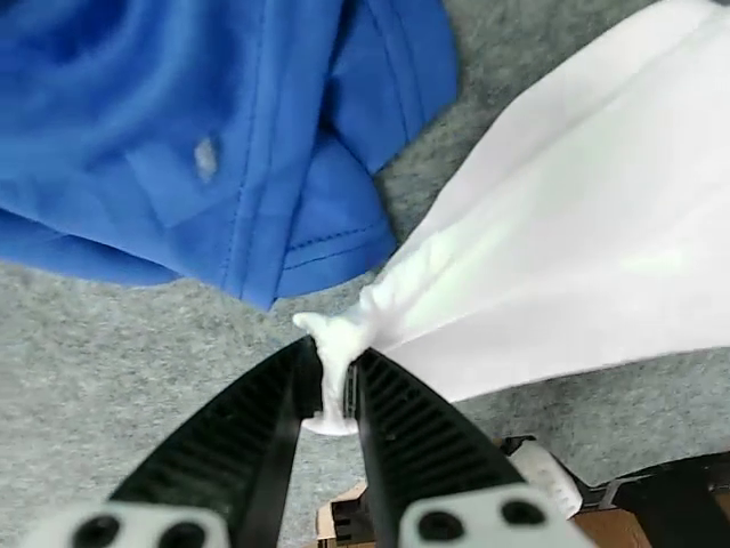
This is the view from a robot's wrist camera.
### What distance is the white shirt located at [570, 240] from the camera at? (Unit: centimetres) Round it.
Its depth is about 16 centimetres.

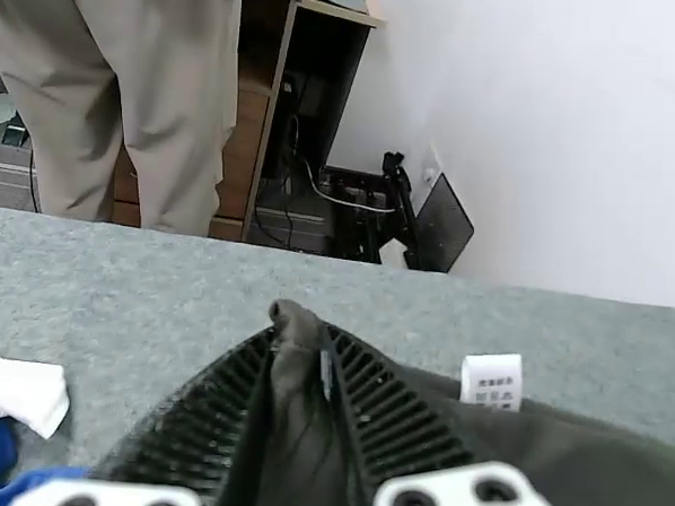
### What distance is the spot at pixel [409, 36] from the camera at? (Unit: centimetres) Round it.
Its depth is about 128 centimetres.

